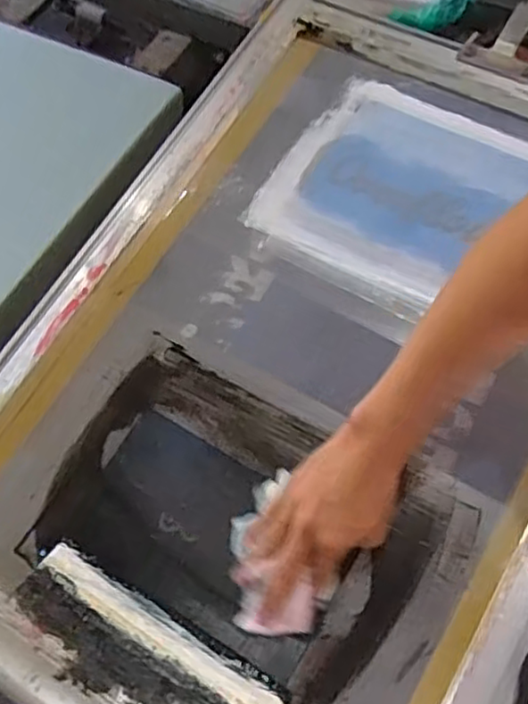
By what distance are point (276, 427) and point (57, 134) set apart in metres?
0.495

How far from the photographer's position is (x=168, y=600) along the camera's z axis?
0.556m

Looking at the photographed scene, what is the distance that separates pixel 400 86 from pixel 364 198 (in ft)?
0.460

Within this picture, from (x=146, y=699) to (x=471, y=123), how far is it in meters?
0.614

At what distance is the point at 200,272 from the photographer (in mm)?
699

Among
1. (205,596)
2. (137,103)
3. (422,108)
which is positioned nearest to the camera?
(205,596)

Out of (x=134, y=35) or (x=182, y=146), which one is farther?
(x=134, y=35)

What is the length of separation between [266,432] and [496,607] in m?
0.239

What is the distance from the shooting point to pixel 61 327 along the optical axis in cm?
65.4

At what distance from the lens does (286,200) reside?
69.0 cm

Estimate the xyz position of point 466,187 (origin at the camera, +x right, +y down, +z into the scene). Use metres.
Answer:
(0.206, -0.167, 0.670)

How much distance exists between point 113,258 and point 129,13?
44.0cm

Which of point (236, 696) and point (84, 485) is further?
point (84, 485)

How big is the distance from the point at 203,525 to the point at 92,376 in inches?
7.29

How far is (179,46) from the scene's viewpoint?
91.3 cm

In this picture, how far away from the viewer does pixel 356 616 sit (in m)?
0.538

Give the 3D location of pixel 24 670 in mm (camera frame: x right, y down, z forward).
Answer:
(-181, 241, 503)

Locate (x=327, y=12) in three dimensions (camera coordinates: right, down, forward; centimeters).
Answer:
(7.2, -38.1, 74.9)

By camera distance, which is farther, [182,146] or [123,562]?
[182,146]

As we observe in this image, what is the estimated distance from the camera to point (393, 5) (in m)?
0.833

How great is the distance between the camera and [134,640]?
1.739 feet

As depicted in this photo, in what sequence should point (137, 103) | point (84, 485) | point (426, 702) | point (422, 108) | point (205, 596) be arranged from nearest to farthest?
point (426, 702), point (205, 596), point (84, 485), point (422, 108), point (137, 103)

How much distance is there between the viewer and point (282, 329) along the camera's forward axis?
0.650 m
